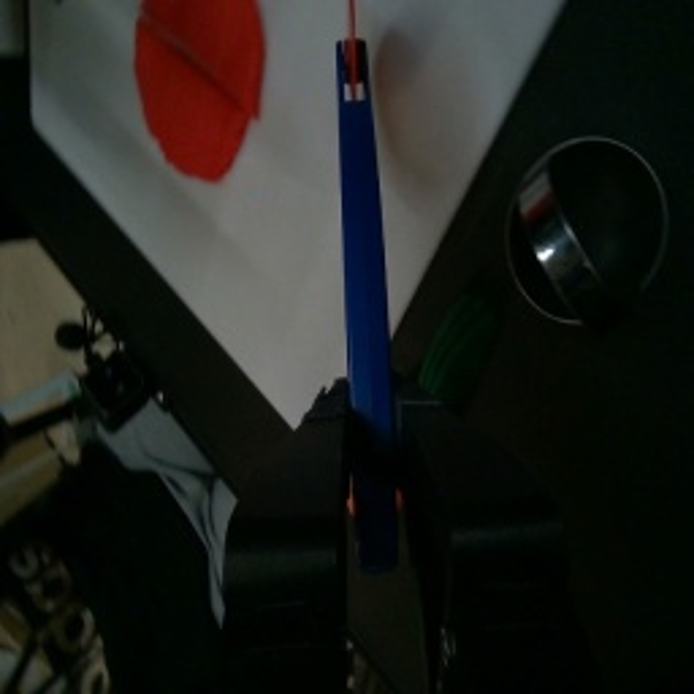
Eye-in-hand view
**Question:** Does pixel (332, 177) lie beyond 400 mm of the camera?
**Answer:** No

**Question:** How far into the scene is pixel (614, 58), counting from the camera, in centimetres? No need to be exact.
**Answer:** 17 cm

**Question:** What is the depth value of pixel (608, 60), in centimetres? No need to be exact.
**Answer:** 17 cm

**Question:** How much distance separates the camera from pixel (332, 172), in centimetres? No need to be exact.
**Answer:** 25 cm

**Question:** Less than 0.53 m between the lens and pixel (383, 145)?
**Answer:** Yes

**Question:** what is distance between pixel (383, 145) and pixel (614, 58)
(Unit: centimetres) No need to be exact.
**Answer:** 10 cm

